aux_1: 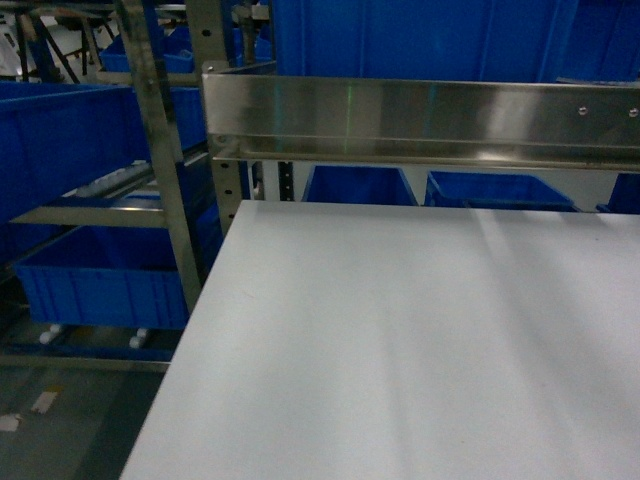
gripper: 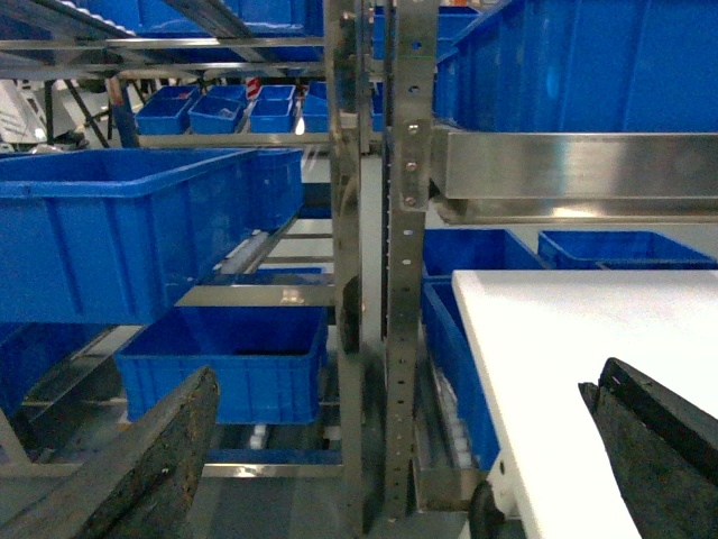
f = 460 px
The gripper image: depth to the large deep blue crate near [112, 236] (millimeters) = 494
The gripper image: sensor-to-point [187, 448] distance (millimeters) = 84
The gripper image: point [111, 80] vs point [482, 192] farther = point [111, 80]
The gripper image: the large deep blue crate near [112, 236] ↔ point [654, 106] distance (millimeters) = 597
